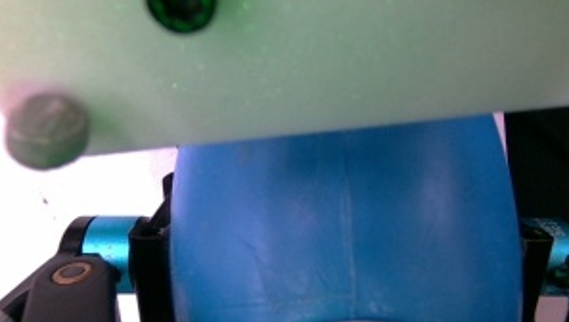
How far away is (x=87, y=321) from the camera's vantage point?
0.198 feet

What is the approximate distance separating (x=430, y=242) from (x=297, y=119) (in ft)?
0.11

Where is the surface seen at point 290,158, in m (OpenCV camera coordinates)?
(0.001, 0.000, 0.068)

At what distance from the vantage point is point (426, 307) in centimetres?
6.2

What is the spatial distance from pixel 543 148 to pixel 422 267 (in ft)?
1.06

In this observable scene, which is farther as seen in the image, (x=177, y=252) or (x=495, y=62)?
(x=177, y=252)

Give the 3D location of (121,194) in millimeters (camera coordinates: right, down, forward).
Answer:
(-107, 22, 272)

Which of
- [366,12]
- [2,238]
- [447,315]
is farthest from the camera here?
[2,238]

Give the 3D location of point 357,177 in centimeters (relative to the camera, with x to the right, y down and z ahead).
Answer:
(1.2, 0.3, 6.6)

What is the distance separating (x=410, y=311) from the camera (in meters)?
0.06

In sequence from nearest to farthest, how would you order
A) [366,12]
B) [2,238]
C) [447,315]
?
1. [366,12]
2. [447,315]
3. [2,238]

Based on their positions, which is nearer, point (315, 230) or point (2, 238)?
point (315, 230)

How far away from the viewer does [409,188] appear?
0.07 metres

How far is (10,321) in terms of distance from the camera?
70mm

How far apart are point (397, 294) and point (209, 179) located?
0.116 feet

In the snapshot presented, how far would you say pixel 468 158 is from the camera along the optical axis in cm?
6.9

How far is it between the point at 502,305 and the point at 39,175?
286 mm

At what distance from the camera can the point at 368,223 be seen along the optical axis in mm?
64

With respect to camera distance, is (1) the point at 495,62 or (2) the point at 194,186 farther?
(2) the point at 194,186

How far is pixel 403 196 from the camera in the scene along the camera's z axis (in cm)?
6.6

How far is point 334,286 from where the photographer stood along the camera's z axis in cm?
6.2
